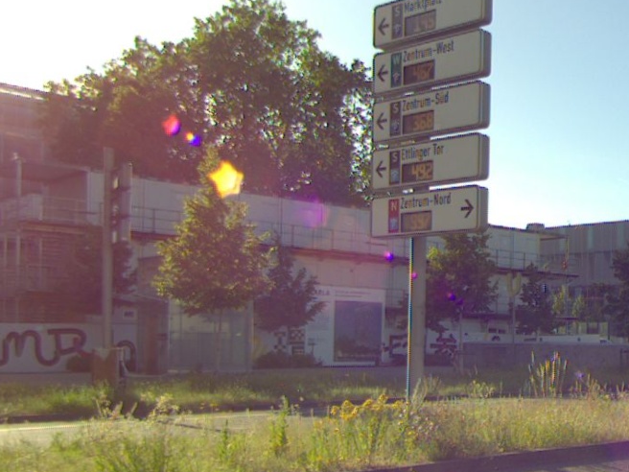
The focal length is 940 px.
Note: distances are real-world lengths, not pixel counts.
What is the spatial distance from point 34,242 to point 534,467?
135 feet

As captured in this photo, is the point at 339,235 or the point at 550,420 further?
the point at 339,235

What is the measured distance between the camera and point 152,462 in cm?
791

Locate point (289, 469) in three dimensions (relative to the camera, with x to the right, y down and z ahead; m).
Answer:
(-0.21, 1.95, 8.30)

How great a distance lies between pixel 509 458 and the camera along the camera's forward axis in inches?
367

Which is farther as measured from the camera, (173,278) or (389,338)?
(389,338)

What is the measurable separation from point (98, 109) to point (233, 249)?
4866 cm

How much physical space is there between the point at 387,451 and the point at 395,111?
4.26 meters

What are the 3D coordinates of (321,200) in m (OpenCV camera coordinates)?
(0.53, -1.86, 53.01)

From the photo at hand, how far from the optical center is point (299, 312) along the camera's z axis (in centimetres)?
4681

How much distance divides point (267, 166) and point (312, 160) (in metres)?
2.71

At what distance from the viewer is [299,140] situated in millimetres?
61216

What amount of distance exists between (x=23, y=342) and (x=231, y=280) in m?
19.7

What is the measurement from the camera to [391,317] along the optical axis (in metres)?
55.1

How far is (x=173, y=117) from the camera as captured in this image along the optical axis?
64061 millimetres

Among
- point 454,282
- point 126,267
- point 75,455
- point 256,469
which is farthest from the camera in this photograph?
point 126,267

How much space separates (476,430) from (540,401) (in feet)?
8.24

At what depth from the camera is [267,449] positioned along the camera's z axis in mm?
8971

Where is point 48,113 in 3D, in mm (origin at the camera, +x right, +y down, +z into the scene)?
(-18082, -8015, 73302)

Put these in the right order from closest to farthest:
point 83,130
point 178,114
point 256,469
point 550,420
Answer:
point 256,469, point 550,420, point 178,114, point 83,130

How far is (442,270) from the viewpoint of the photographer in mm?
31417

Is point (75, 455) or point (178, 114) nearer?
point (75, 455)

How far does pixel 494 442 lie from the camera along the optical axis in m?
9.71
